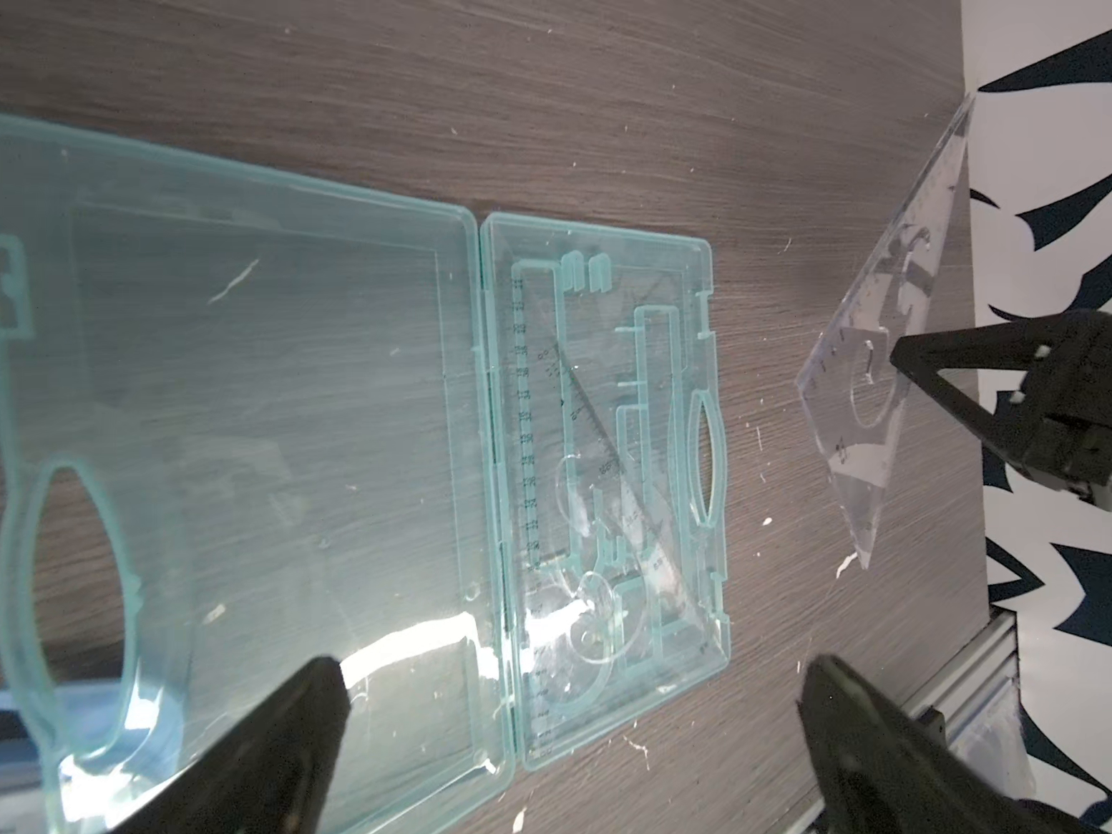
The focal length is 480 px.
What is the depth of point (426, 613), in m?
0.22
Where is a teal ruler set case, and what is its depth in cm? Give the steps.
Pixel: (378, 416)
Edge pixels: (6, 486), (725, 486)
Span in the image = 725 - 6 = 719 px
Physical span ≈ 33.3 cm
Depth = focal length * physical span / span in the image = 480 * 33.3 / 719 = 22.2 cm
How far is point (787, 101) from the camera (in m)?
0.36
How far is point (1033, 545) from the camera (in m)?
0.55
